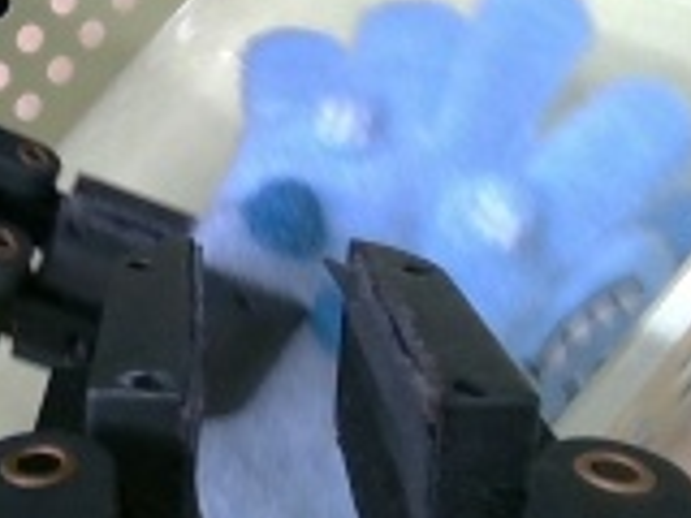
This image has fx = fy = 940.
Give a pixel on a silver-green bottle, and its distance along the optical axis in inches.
Not found.
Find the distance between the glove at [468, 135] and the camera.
Approx. 6.5 inches.
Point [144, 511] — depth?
Approx. 2.9 inches.
